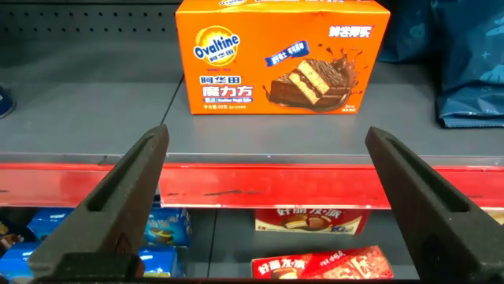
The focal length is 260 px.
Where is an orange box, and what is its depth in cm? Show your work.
Position in the image: (280, 57)
Edges: (182, 57), (375, 57)
Apparent span = 375 - 182 = 193 px
Actual span ~ 18.4 cm
Distance = focal length * actual span / apparent span = 260 * 18.4 / 193 = 24.8 cm
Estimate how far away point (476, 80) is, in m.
0.26
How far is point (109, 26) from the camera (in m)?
0.44
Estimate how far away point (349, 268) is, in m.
0.46
